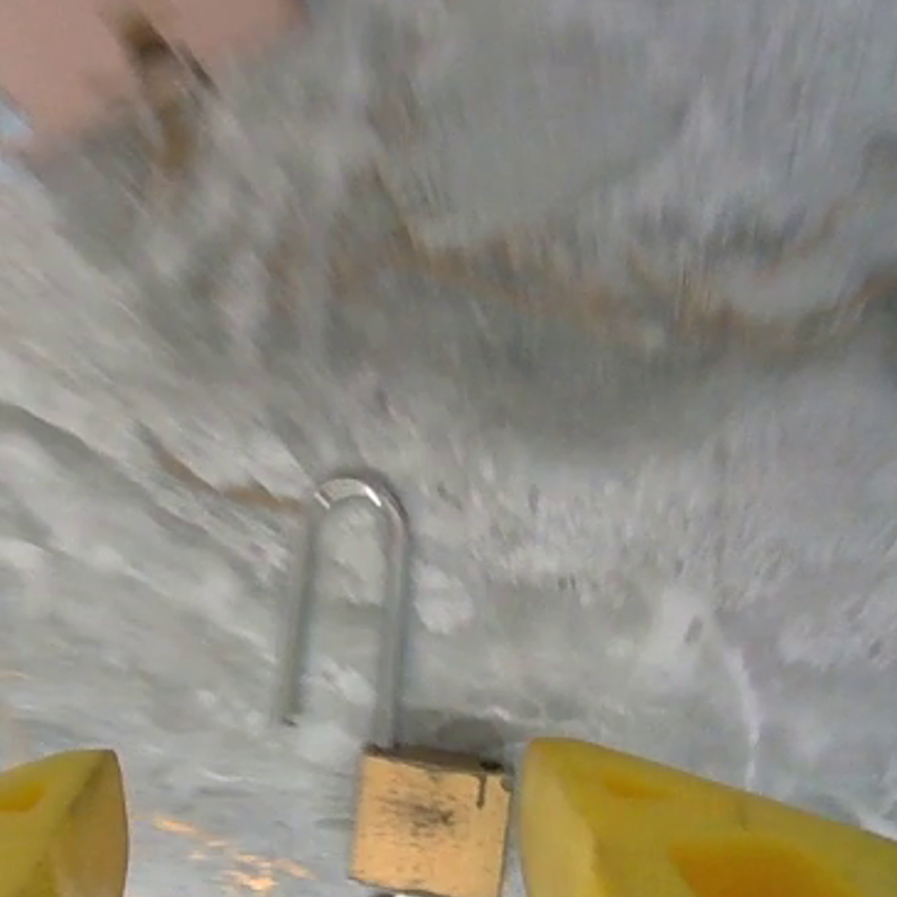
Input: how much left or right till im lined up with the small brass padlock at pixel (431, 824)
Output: About 2.2cm right, I think.
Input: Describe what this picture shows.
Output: An open brass padlock with a silver shackle lies on a grey, marbled surface between two yellow gripper fingers.
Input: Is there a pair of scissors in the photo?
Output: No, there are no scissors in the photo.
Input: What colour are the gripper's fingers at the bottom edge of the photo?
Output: The gripper's fingers are yellow.
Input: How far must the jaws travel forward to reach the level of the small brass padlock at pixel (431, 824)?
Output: About 6.4cm, forward only.
